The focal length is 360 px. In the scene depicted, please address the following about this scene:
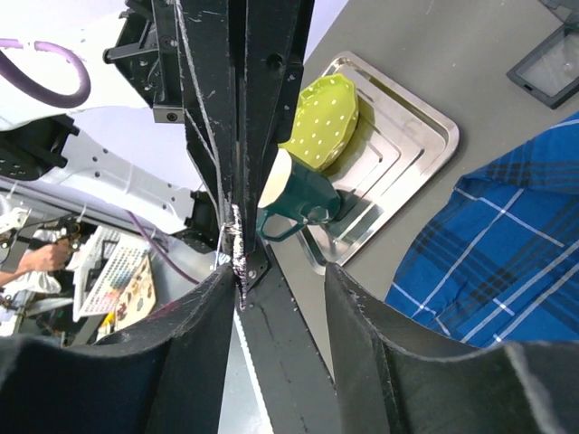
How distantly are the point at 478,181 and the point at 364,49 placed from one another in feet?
1.164

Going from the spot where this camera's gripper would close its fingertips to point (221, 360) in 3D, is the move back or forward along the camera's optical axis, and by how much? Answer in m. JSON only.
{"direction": "back", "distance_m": 0.036}

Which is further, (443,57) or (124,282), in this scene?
(124,282)

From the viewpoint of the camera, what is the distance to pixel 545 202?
1.041ft

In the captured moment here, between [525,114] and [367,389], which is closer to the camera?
[367,389]

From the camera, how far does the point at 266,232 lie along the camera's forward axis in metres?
0.630

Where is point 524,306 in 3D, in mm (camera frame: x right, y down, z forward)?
(197, 73, 294)

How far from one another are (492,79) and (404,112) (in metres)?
0.112

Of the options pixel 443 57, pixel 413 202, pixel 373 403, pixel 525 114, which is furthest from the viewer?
pixel 443 57

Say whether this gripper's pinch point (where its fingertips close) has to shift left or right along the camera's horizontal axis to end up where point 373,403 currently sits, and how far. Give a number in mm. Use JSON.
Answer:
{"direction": "right", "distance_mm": 21}

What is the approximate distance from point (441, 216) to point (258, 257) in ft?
1.059

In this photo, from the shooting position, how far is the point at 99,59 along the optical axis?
26.7cm

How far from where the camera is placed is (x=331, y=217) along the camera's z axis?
0.512m

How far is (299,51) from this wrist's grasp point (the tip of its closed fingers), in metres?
0.109

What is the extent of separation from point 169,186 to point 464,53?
44.0 cm

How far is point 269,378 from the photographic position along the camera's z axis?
50.1 cm

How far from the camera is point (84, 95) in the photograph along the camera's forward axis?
0.939 ft

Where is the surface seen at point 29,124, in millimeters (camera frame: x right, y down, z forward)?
(-286, -105, 385)

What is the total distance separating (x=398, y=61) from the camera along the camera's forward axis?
52.9cm

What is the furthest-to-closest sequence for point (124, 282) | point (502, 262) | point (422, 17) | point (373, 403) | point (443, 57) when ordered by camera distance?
point (124, 282), point (422, 17), point (443, 57), point (502, 262), point (373, 403)

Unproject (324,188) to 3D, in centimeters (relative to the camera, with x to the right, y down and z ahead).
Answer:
(4.8, -4.3, 48.4)

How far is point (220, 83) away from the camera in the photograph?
0.474 feet

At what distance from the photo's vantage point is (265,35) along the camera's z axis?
14.2 cm

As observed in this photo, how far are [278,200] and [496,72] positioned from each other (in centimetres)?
29.3

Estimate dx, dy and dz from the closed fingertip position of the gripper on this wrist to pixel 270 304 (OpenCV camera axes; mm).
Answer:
(-27, 112, 407)

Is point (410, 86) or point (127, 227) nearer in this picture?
point (410, 86)

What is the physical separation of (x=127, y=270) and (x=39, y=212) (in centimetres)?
30.7
